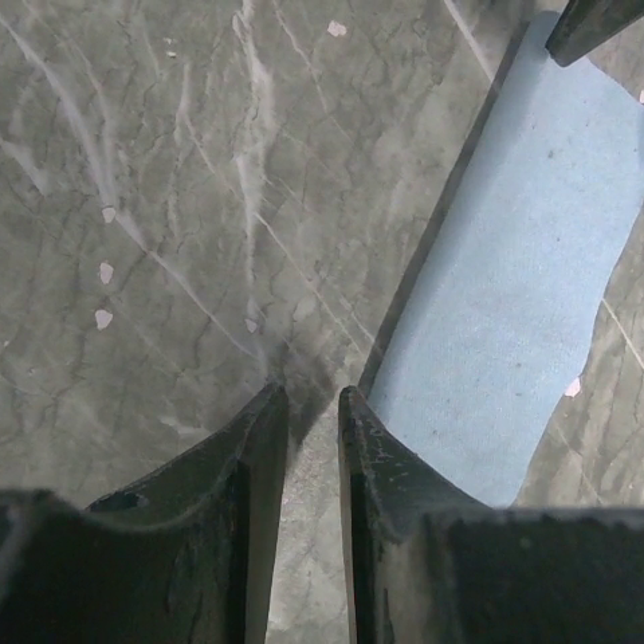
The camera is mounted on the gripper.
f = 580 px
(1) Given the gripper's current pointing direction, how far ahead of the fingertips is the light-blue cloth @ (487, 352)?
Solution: About 0.024 m
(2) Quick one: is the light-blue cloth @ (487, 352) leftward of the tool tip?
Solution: No
